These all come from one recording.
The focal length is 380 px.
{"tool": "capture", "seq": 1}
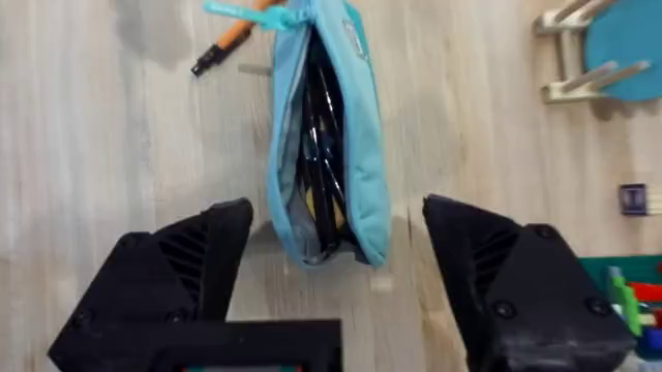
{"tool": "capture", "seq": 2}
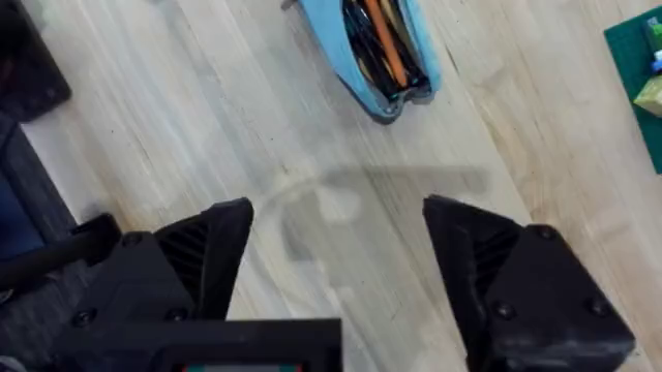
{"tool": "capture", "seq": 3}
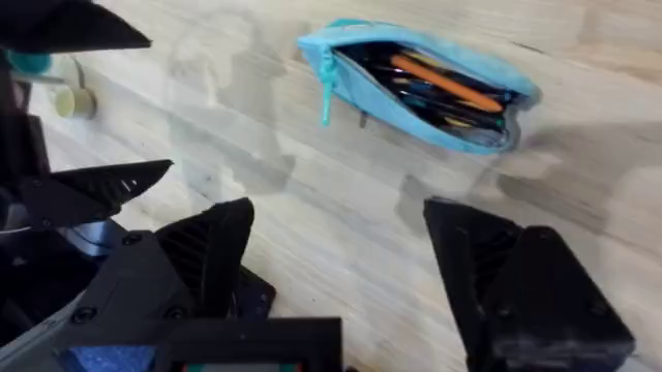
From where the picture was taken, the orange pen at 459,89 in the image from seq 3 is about 345 mm away.
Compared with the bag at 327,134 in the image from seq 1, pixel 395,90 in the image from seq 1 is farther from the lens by 50 mm.
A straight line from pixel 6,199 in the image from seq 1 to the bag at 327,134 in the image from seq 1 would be 283 mm long.
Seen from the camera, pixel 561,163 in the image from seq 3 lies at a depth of 355 mm.
